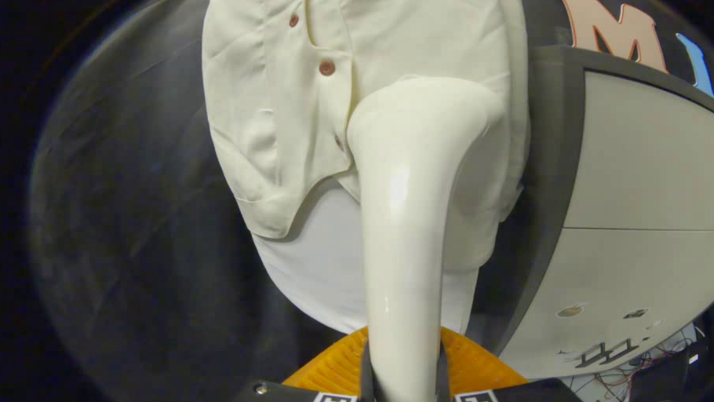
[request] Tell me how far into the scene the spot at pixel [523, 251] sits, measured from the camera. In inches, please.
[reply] 7.8 in
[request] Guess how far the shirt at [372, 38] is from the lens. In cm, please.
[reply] 15.3 cm
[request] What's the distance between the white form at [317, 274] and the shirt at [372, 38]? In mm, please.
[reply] 308 mm
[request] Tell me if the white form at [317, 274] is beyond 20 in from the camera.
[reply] no
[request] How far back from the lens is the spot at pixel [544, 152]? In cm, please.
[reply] 14.2 cm
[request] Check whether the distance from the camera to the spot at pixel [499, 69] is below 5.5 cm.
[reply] no
